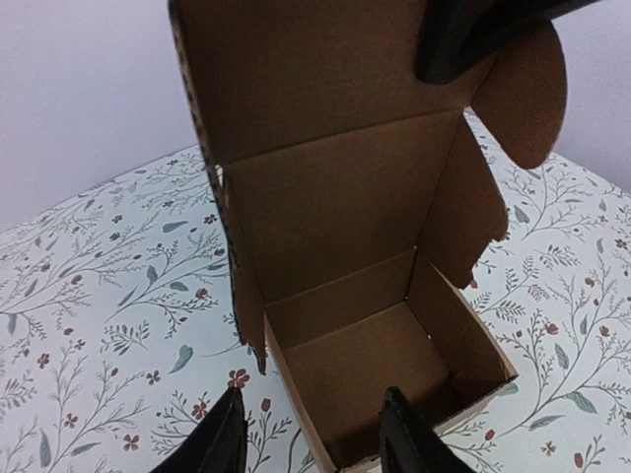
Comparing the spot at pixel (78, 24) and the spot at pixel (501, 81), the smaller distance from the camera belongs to the spot at pixel (501, 81).
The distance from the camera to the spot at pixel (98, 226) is 38.4 cm.
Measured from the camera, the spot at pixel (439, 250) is 17.7 cm away.
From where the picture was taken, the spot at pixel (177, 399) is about 20.6 cm away.
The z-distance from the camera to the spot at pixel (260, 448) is 17.8 cm.
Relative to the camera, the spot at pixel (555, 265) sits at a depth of 26.4 cm.
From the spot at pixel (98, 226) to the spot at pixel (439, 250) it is 41.1 cm.
